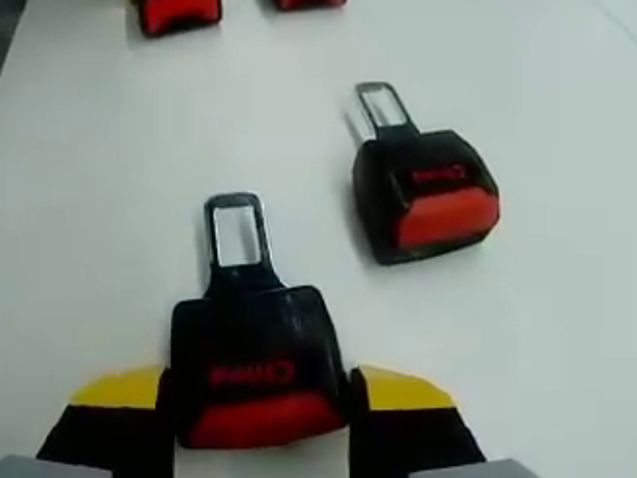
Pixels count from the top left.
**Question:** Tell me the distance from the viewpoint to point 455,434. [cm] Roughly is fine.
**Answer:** 8 cm.

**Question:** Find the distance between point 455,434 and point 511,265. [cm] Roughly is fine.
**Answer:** 12 cm.

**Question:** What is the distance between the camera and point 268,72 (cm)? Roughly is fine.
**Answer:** 22 cm.

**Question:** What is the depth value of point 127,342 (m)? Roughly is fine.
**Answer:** 0.13 m.

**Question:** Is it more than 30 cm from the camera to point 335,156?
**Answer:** No.

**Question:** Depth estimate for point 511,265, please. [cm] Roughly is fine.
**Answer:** 18 cm.

